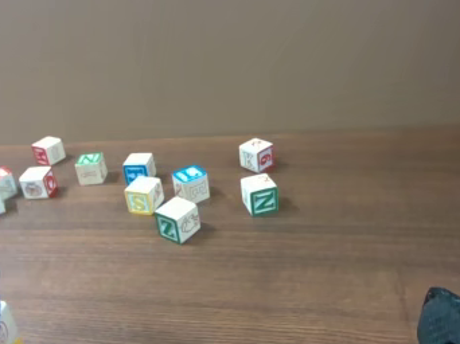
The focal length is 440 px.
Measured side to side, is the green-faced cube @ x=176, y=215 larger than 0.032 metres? yes
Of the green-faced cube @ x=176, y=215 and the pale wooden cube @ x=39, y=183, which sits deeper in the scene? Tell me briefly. I think the pale wooden cube.
